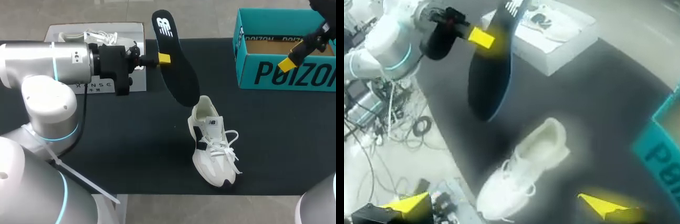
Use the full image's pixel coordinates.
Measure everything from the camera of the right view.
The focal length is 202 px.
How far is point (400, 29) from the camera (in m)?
0.407
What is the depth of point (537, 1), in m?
0.745
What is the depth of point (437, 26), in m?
0.335
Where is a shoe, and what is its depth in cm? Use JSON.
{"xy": [522, 170], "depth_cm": 40.7}
